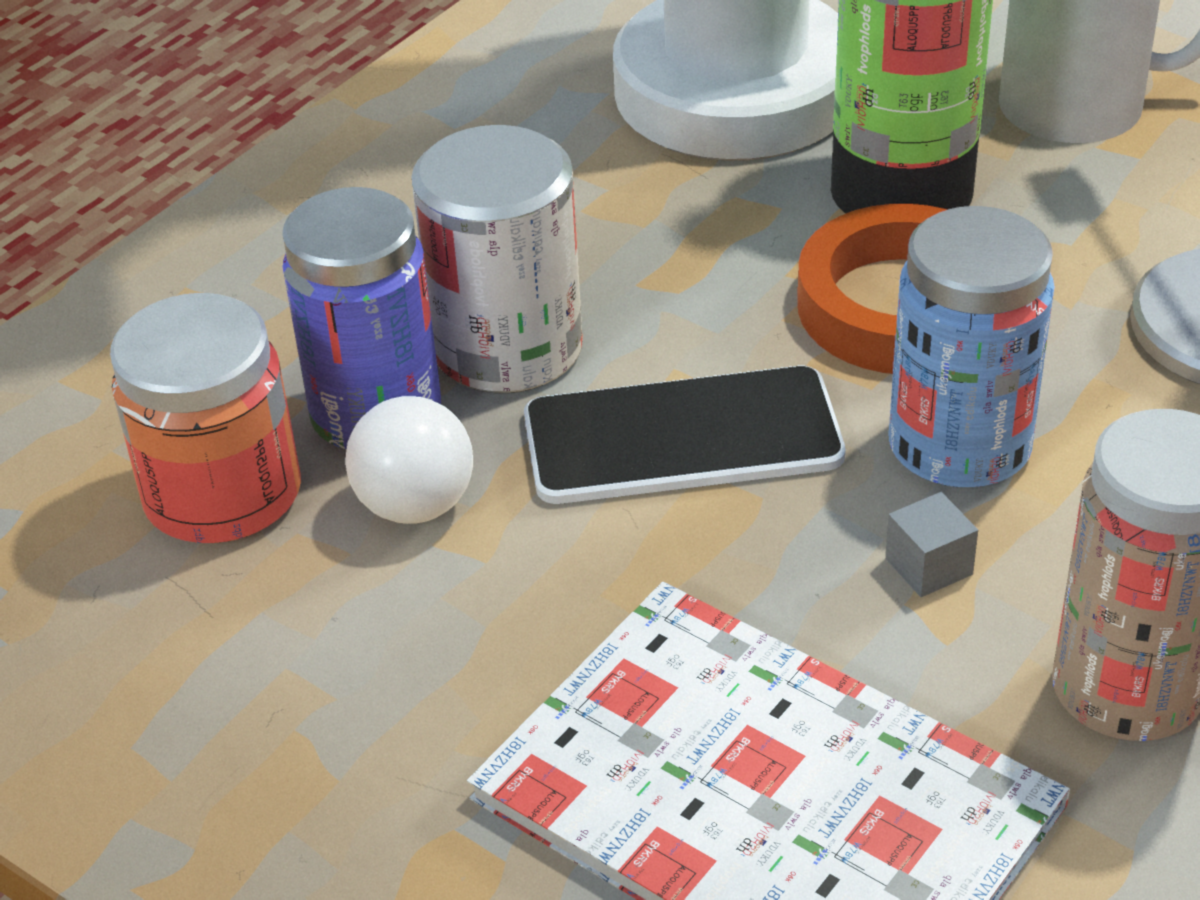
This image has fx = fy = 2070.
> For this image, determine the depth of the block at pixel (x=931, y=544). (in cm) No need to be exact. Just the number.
88
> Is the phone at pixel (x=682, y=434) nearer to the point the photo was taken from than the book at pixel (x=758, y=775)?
No
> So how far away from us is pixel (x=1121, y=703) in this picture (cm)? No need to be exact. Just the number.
81
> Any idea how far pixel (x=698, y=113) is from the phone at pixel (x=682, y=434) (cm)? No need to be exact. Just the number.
23
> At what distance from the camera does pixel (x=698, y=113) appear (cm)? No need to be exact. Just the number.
112
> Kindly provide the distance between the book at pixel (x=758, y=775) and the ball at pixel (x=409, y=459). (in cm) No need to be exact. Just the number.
21
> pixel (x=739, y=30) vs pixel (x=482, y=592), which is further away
pixel (x=739, y=30)
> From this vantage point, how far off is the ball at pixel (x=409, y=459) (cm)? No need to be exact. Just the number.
90
